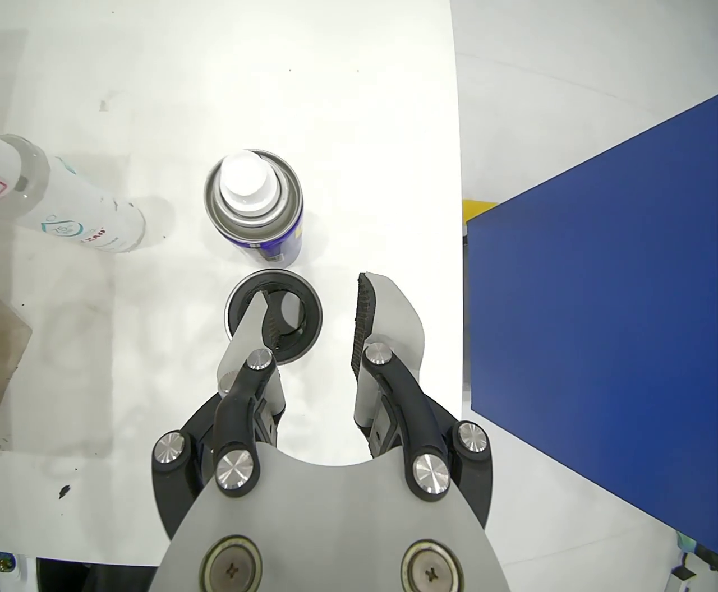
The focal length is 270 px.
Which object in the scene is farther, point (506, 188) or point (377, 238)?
point (506, 188)

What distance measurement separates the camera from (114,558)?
0.19m

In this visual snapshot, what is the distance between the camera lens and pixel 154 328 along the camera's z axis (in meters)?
0.20

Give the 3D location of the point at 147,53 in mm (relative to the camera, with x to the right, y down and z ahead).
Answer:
(-151, -195, 208)

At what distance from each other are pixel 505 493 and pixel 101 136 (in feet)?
4.26

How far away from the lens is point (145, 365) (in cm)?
20.0

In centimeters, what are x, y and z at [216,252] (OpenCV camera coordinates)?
(-9.2, -3.1, 20.9)

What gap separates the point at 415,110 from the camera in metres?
0.23

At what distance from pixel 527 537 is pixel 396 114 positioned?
1352 millimetres

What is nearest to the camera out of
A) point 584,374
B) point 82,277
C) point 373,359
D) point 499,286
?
point 373,359

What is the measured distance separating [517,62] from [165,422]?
1.57m

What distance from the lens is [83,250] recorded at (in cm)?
19.8

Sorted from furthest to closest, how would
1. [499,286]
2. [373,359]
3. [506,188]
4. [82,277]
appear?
[506,188]
[499,286]
[82,277]
[373,359]

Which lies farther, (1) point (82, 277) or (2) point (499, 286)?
(2) point (499, 286)

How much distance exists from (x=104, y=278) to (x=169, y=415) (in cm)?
11.0

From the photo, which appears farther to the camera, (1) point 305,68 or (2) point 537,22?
(2) point 537,22

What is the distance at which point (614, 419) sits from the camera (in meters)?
0.43

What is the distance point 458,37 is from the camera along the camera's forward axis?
990 millimetres

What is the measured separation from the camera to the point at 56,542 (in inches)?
7.42

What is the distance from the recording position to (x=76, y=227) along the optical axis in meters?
0.15

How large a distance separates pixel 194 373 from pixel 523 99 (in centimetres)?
143.3

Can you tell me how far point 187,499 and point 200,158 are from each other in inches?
8.74

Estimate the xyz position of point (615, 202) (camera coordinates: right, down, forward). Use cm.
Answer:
(48.2, -16.1, 43.4)
